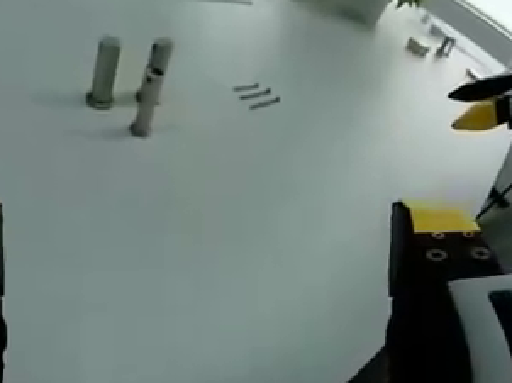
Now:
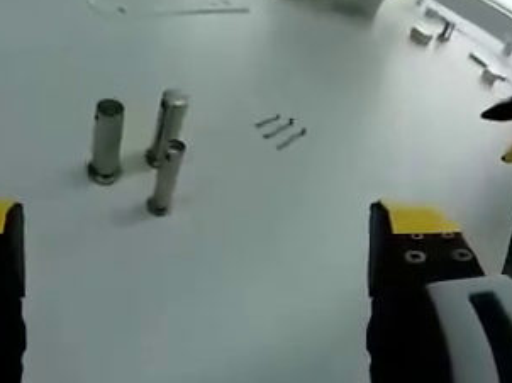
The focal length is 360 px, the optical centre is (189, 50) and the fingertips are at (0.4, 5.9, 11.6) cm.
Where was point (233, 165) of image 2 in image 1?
[209, 113]
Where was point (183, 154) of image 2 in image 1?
[162, 83]
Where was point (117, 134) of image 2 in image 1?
[113, 69]
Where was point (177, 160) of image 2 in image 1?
[155, 86]
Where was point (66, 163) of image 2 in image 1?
[66, 90]
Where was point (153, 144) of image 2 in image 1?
[142, 85]
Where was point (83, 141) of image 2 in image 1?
[85, 78]
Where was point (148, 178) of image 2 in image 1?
[133, 109]
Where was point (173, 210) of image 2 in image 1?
[152, 136]
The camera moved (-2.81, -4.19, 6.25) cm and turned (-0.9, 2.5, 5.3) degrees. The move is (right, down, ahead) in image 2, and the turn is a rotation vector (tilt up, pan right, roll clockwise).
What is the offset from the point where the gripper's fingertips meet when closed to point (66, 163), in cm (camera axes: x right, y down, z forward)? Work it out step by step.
Match in image 1: (66, 90)
Lens distortion: too large to triangulate
Estimated depth ≈ 25.8 cm
Right of the camera ≈ -9.5 cm
Down from the camera ≈ 8.8 cm
From the fingertips = (right, down, depth) - fingertips = (-9.5, 8.8, 25.8) - (0.4, 5.9, 11.6) = (-9.9, 2.9, 14.2) cm
If I closed now, would that point be between the fingertips? no
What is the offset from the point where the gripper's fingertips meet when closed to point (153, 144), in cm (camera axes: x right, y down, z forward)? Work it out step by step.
Match in image 1: (142, 85)
Lens distortion: small
Corrected for the turn = (142, 85) rotated by (0.9, -2.5, -5.3) degrees = (129, 84)
Disparity in y = 84 - 144 = -60 px
Pixels from centre = 84 - 50 = 34 px
Depth = (focal length · move down - pixels from centre · move ahead) / disparity = (360 · (-4.19) - 34 · 6.25) / (-60) = (-1508.4 - 212.5) / (-60) = -1720.9 / (-60) = 28.7 cm
Right of the camera ≈ -3.0 cm
Down from the camera ≈ 7.7 cm
From the fingertips = (right, down, depth) - fingertips = (-3.0, 7.7, 28.7) - (0.4, 5.9, 11.6) = (-3.4, 1.8, 17.1) cm
If I closed now, would that point be between the fingertips? no
